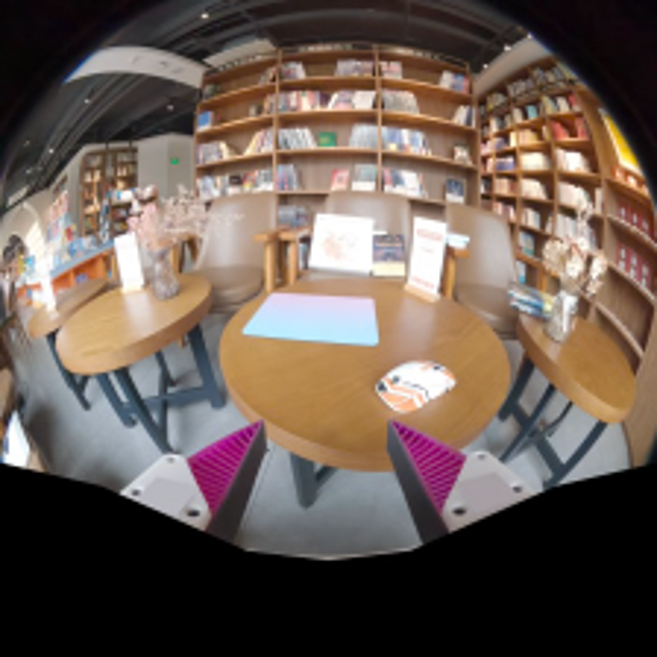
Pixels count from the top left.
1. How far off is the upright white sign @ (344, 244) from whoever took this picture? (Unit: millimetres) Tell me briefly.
Estimated at 1175 mm.
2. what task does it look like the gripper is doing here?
It seems to be approaching the flat items on the middle table, but the exact task isn't clear.
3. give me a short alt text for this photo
Gripper facing round tables in a bookshop-like room
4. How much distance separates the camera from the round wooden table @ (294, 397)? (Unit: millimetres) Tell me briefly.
Approximately 348 mm.
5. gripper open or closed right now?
Open
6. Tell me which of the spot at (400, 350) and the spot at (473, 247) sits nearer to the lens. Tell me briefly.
The spot at (400, 350) is closest.
